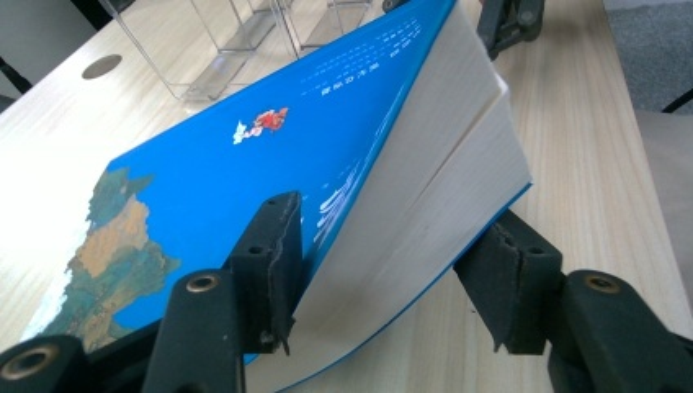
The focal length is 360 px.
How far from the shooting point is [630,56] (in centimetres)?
127.7

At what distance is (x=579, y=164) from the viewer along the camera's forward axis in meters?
0.199

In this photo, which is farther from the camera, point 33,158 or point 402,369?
point 33,158

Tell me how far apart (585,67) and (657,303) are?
16.8cm

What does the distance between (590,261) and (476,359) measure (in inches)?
2.86

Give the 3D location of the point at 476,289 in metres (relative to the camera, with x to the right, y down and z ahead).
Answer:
(0.033, 0.024, 0.090)

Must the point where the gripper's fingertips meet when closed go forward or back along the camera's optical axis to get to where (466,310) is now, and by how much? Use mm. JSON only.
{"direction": "forward", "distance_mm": 52}

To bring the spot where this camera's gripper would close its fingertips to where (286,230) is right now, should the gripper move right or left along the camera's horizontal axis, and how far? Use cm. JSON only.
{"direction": "left", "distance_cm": 2.3}

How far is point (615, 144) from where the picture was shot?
0.202m

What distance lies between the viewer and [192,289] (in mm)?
67

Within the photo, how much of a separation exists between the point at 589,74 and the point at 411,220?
236 mm

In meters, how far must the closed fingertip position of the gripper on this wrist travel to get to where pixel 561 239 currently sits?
0.116

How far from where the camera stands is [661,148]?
266 millimetres

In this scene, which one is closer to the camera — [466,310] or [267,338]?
[267,338]

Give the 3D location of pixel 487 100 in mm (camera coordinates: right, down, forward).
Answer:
(31, -21, 79)

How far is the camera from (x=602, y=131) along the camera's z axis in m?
0.209

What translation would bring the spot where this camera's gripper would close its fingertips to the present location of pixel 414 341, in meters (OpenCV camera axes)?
(0.022, 0.059, 0.049)

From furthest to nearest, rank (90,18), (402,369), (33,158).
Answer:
(90,18)
(33,158)
(402,369)

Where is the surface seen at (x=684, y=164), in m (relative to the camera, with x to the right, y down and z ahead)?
(0.243, -0.023, 0.254)

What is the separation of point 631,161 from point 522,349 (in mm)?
175

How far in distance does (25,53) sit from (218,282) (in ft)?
6.779

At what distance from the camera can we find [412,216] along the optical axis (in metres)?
0.082

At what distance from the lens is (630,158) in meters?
0.194

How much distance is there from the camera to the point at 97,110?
0.358 m

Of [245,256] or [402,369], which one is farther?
[402,369]

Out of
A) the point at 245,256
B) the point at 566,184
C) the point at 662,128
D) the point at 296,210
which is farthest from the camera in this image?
the point at 662,128

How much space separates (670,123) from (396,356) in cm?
29.5
